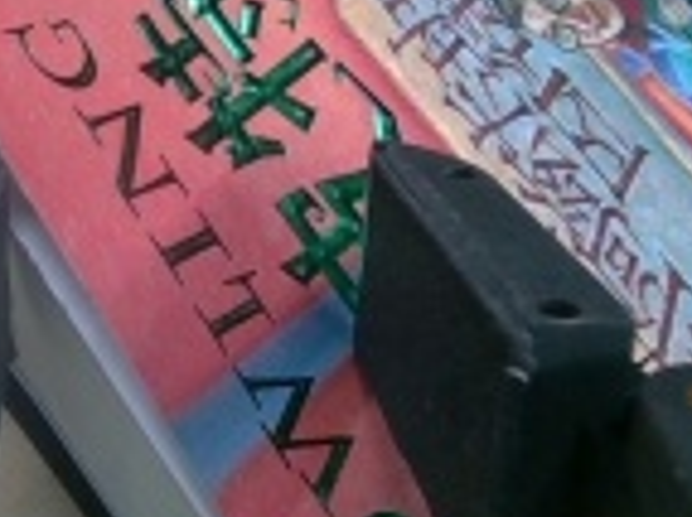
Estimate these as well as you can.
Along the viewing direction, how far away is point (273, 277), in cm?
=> Approximately 10.1 cm.
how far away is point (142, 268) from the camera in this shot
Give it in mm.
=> Approximately 94 mm.
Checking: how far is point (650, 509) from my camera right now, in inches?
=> Approximately 2.8 in.
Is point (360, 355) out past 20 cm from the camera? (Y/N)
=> N.
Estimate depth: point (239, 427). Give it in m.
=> Approximately 0.094 m.
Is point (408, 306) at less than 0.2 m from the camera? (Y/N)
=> Y.
